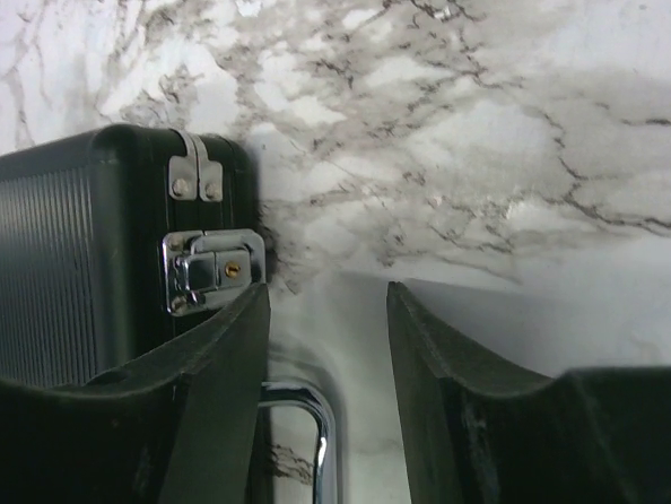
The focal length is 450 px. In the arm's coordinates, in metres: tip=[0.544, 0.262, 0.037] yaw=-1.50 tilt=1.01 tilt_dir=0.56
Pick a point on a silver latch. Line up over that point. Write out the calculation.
Silver latch: at (209, 266)
Going straight down, the gripper lands at: (358, 287)
Error right in the image ≈ -0.038 m
Error up in the image ≈ 0.009 m
Image right, in the arm's axes = (cos(yaw), sin(yaw)) = (cos(-1.50), sin(-1.50)) = (0.071, -0.997)
Image up, in the arm's axes = (-sin(yaw), cos(yaw)) = (0.997, 0.071)
Move = error right · image right + error up · image up = -0.038 · (0.071, -0.997) + 0.009 · (0.997, 0.071) = (0.006, 0.039) m
Target = tip + move = (0.544, 0.262) + (0.006, 0.039) = (0.550, 0.301) m
Distance to move = √(0.006² + 0.039²) = 0.039 m
Lined up already (within 0.02 m)? 0.039 ≥ 0.02, so no
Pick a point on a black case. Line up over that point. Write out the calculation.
Black case: at (80, 210)
Going straight down, the gripper lands at: (358, 287)
Error right in the image ≈ -0.070 m
Error up in the image ≈ 0.028 m
Image right, in the arm's axes = (cos(yaw), sin(yaw)) = (cos(-1.50), sin(-1.50)) = (0.071, -0.997)
Image up, in the arm's axes = (-sin(yaw), cos(yaw)) = (0.997, 0.071)
Move = error right · image right + error up · image up = -0.070 · (0.071, -0.997) + 0.028 · (0.997, 0.071) = (0.023, 0.072) m
Target = tip + move = (0.544, 0.262) + (0.023, 0.072) = (0.567, 0.334) m
Distance to move = √(0.023² + 0.072²) = 0.076 m
Lined up already (within 0.02 m)? 0.076 ≥ 0.02, so no
